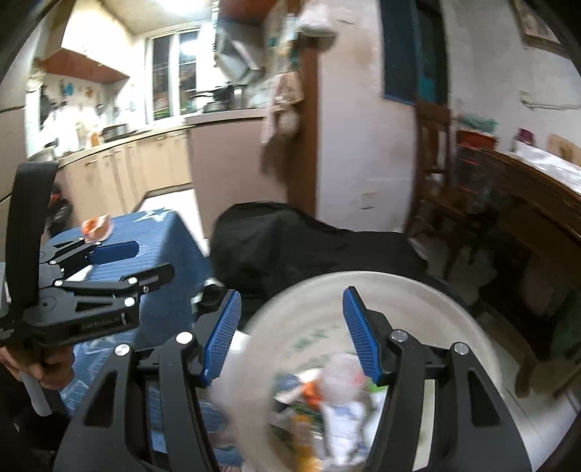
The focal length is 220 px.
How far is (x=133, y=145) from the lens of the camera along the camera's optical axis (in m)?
1.743

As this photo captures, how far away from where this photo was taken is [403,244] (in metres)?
1.009

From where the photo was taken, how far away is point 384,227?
1.261 metres

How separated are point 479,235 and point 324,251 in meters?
1.026

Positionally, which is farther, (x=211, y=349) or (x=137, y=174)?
(x=137, y=174)

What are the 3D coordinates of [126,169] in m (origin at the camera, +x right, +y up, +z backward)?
(-1.587, 0.679, -1.599)

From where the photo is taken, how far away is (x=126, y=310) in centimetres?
9.9

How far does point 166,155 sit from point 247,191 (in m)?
1.643

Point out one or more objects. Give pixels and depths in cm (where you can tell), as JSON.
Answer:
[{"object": "chair", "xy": [432, 160], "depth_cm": 107.5}, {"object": "dark wooden table", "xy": [519, 205]}, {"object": "cream plastic bin", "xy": [418, 301], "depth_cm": 21.7}]

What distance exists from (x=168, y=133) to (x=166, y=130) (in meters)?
0.036

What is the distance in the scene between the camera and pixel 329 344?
0.986 feet

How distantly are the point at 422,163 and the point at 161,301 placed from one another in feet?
4.332

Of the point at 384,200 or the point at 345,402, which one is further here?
the point at 384,200

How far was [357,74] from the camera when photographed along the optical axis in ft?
2.486

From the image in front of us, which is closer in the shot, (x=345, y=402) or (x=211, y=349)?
(x=211, y=349)

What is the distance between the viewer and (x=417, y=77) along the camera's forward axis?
0.915m

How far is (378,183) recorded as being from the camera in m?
1.090

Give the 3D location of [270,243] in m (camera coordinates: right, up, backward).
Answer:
(-0.082, -0.014, -0.818)
